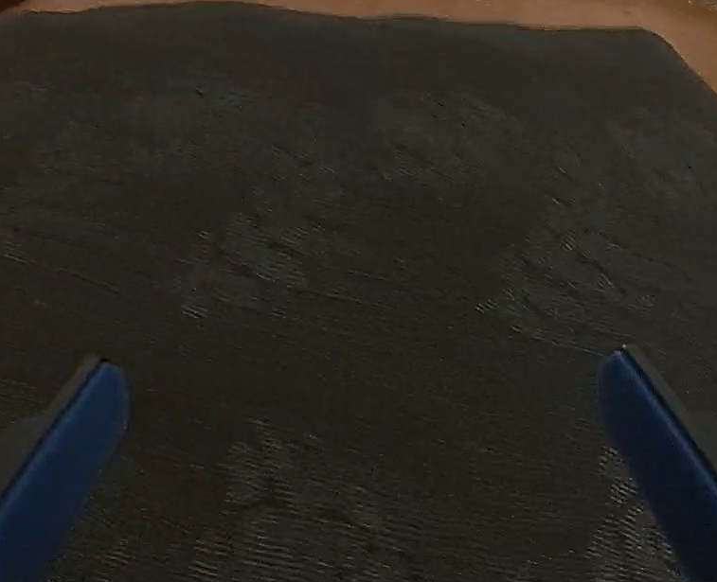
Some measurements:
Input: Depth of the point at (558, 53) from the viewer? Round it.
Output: approx. 41cm
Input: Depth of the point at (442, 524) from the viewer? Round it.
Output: approx. 23cm
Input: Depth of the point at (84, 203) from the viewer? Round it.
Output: approx. 31cm
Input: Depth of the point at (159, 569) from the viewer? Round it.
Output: approx. 21cm
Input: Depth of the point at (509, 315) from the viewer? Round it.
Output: approx. 28cm
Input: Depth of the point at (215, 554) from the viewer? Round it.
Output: approx. 22cm
